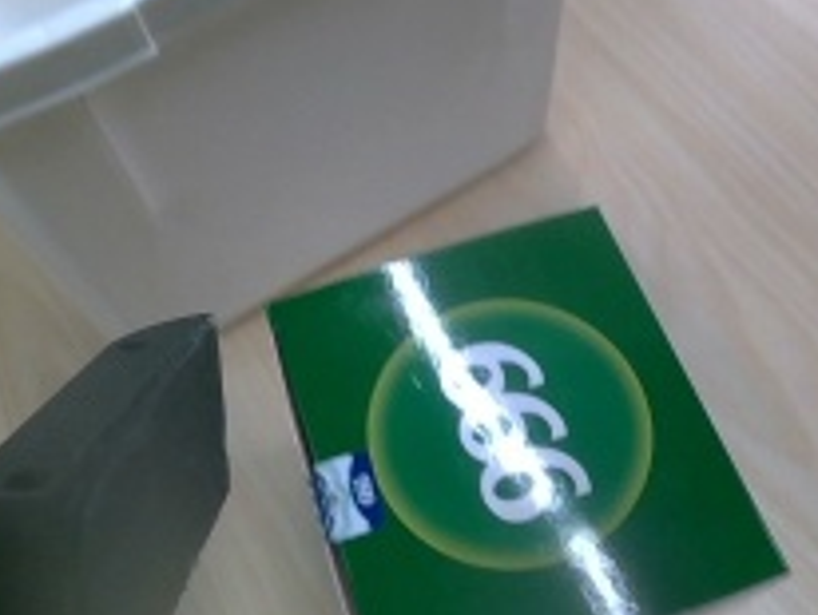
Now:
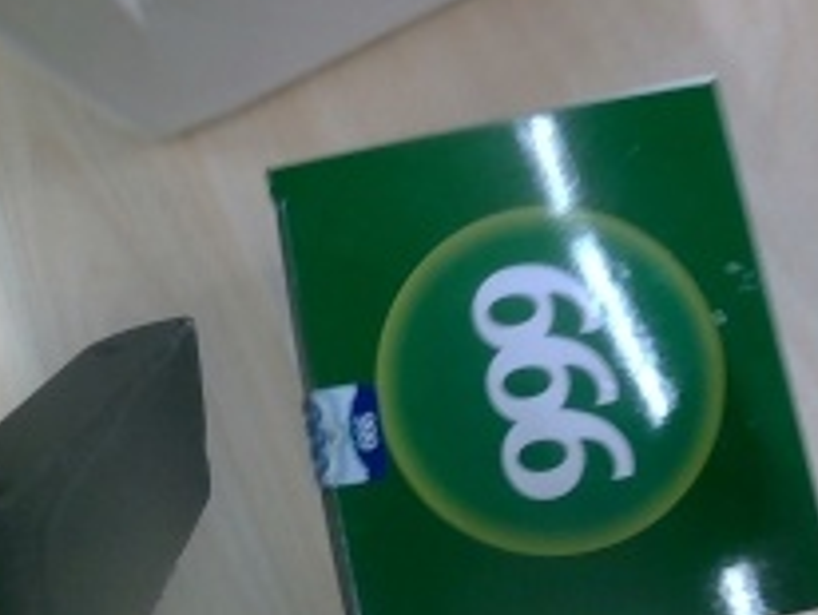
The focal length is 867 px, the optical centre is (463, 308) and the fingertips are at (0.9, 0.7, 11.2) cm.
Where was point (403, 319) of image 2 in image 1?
[385, 396]
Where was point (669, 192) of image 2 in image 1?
[583, 281]
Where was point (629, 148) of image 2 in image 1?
[548, 256]
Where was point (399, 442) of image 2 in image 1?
[392, 493]
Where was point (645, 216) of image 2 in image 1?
[569, 302]
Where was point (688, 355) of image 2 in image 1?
[619, 395]
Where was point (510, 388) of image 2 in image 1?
[479, 436]
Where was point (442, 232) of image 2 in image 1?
[408, 329]
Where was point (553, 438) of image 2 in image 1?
[521, 471]
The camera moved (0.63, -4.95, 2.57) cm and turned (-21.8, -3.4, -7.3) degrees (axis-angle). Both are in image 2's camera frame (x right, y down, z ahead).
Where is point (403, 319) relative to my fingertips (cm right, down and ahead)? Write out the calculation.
Match in image 1: (385, 396)
Lens distortion: small
Without the rotation = (385, 396) rotated by (21.8, 3.4, 7.3) degrees = (446, 53)
Parallax in y = 53 - 319 = -266 px
Pixels from centre = 53 - 308 = -255 px
Depth = (focal length * move down - pixels from centre * move ahead) / parallax = (867 * (-4.95) - (-255) * 2.57) / (-266) = (-4291.65 - (-655.35)) / (-266) = -3636.3 / (-266) = 13.7 cm
Right of the camera = (x - centre x) * depth / focal length = (403 - 463) * 13.7 / 867 = -0.9 cm
Down from the camera = (y - centre y) * depth / focal length = (319 - 308) * 13.7 / 867 = 0.2 cm
From the fingertips = (right, down, depth) - fingertips = (-0.9, 0.2, 13.7) - (0.9, 0.7, 11.2) = (-1.8, -0.5, 2.5) cm
Is that point where the fingertips would close? no
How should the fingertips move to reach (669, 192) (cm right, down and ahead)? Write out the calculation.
Match in image 1: (583, 281)
Lens distortion: small
Without the rotation = (583, 281) rotated by (21.8, 3.4, 7.3) degrees = (675, -50)
Parallax in y = -50 - 192 = -242 px
Pixels from centre = -50 - 308 = -358 px
Depth = (focal length * move down - pixels from centre * move ahead) / parallax = (867 * (-4.95) - (-358) * 2.57) / (-242) = (-4291.65 - (-920.06)) / (-242) = -3371.59 / (-242) = 13.9 cm
Right of the camera = (x - centre x) * depth / focal length = (669 - 463) * 13.9 / 867 = 3.3 cm
Down from the camera = (y - centre y) * depth / focal length = (192 - 308) * 13.9 / 867 = -1.9 cm
From the fingertips = (right, down, depth) - fingertips = (3.3, -1.9, 13.9) - (0.9, 0.7, 11.2) = (2.4, -2.6, 2.7) cm
Is that point where the fingertips would close? no
